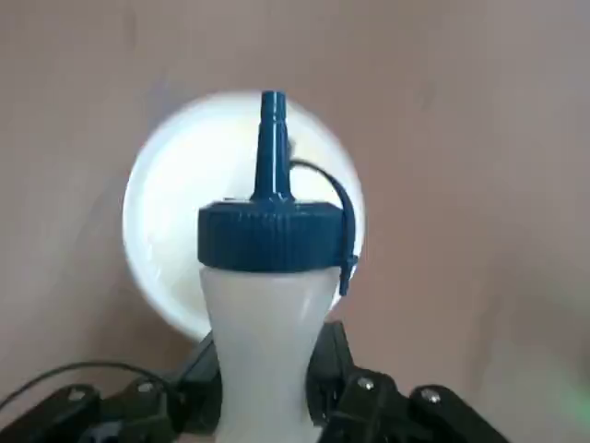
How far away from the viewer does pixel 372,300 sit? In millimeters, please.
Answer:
Approx. 329 mm.
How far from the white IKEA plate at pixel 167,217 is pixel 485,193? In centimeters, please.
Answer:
Approx. 33.9 cm.
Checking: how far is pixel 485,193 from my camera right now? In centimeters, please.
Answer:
Approx. 39.9 cm.
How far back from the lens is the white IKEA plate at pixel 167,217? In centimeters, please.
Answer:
Approx. 24.7 cm.
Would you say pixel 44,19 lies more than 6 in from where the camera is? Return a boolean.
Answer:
True
